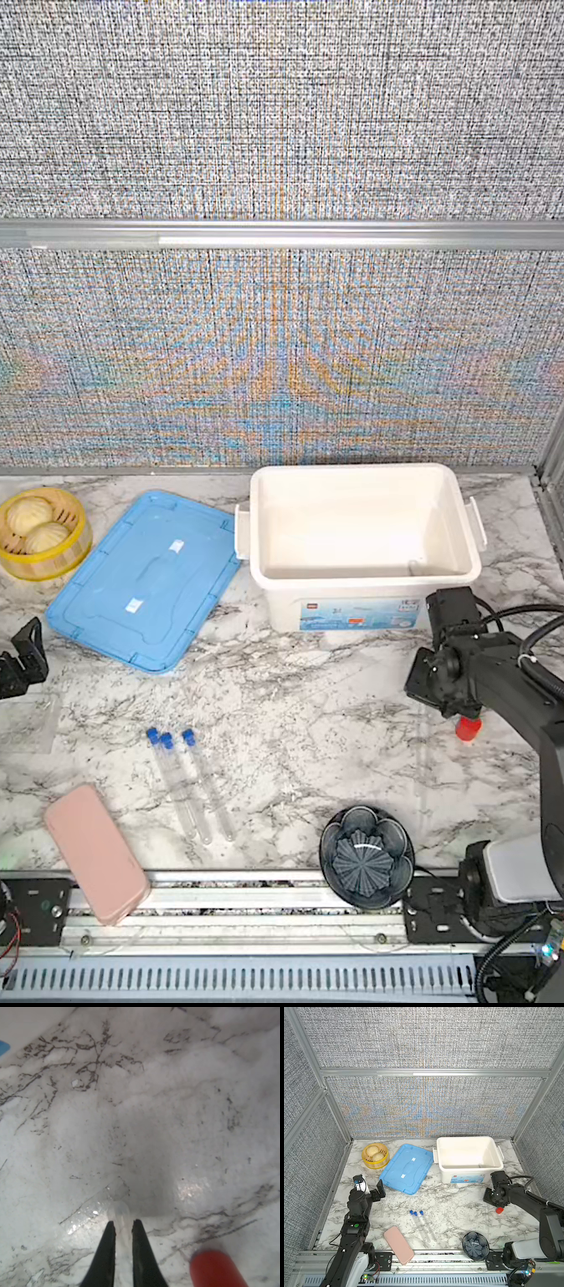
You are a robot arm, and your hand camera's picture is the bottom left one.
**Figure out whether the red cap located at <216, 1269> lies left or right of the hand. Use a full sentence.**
Relative to the gripper, the red cap located at <216, 1269> is on the right.

